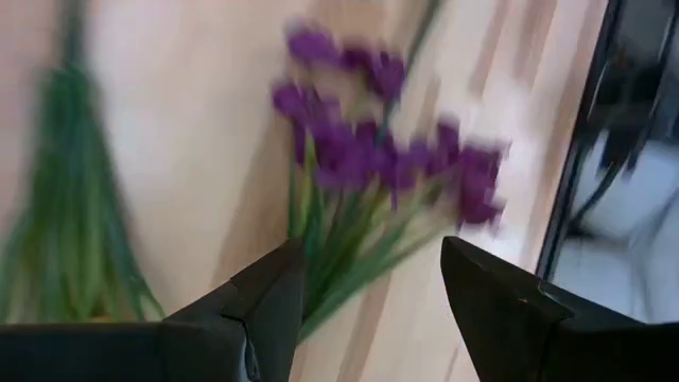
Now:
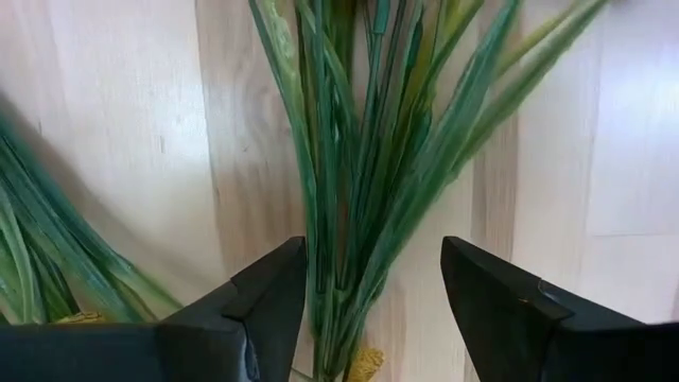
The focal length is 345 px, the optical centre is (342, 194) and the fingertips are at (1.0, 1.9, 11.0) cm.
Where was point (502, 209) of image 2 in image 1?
[371, 323]
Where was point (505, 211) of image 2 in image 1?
[372, 324]
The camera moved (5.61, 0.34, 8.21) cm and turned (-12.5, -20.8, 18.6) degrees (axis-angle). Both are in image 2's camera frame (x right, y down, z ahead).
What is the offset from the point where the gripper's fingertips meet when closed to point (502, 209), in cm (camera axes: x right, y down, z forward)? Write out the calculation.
In image 1: (371, 323)
Lens distortion: small
Without the rotation = (371, 323) rotated by (12.5, 20.8, -18.6) degrees = (532, 215)
Disparity in x = 532 - 502 = 30 px
Pixels from centre = 532 - 342 = 190 px
Depth = (focal length × move right - pixels from centre × move ahead) / disparity = (345 × 5.61 - 190 × 8.21) / 30 = (1935.45 - 1559.9) / 30 = 375.55 / 30 = 12.5 cm
Right of the camera = (x - centre x) × depth / focal length = (502 - 342) × 12.5 / 345 = 5.8 cm
Down from the camera = (y - centre y) × depth / focal length = (209 - 194) × 12.5 / 345 = 0.5 cm
Offset = (right, down, depth) - fingertips = (5.8, 0.5, 12.5) - (1.0, 1.9, 11.0) = (4.8, -1.4, 1.5) cm
Would closing now pinch that exact spot? no
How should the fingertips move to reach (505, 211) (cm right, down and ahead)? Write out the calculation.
In image 1: (372, 324)
Lens distortion: small
Without the rotation = (372, 324) rotated by (12.5, 20.8, -18.6) degrees = (533, 216)
Disparity in x = 533 - 505 = 28 px
Pixels from centre = 533 - 342 = 191 px
Depth = (focal length × move right - pixels from centre × move ahead) / disparity = (345 × 5.61 - 191 × 8.21) / 28 = (1935.45 - 1568.11) / 28 = 367.34 / 28 = 13.1 cm
Right of the camera = (x - centre x) × depth / focal length = (505 - 342) × 13.1 / 345 = 6.2 cm
Down from the camera = (y - centre y) × depth / focal length = (211 - 194) × 13.1 / 345 = 0.6 cm
Offset = (right, down, depth) - fingertips = (6.2, 0.6, 13.1) - (1.0, 1.9, 11.0) = (5.2, -1.3, 2.1) cm
Would closing now pinch that exact spot? no
